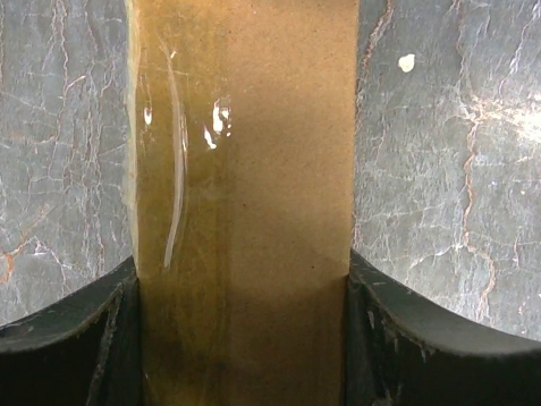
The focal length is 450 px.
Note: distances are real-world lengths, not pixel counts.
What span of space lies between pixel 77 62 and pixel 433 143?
16.5cm

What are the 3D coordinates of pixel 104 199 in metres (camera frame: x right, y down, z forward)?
(-0.080, -0.002, 0.211)

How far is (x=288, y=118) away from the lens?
0.324ft

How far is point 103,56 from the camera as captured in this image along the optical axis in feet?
0.664

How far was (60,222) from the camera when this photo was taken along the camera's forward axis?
0.217 metres

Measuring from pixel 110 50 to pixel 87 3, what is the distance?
25 millimetres

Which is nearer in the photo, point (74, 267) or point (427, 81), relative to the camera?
point (427, 81)

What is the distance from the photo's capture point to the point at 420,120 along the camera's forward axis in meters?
0.184

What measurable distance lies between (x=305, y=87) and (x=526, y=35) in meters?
0.126

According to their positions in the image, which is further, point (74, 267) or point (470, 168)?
point (74, 267)

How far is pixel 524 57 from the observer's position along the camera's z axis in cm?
17.5

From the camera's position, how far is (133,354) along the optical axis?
0.101 m

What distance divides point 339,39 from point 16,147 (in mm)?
186

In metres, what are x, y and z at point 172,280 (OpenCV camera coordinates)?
(-0.023, 0.018, 0.104)

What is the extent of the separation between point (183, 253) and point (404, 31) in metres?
0.136

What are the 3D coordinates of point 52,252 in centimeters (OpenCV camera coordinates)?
(-11.0, 2.5, 21.9)

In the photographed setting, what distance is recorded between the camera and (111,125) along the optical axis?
206 mm

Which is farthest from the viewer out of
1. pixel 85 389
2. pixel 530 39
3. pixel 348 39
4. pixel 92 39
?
pixel 92 39

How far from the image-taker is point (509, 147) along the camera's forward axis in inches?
7.10

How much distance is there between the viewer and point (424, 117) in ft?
0.604

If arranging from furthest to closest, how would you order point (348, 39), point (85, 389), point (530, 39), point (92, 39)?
point (92, 39), point (530, 39), point (348, 39), point (85, 389)

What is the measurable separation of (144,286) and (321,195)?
4.7cm
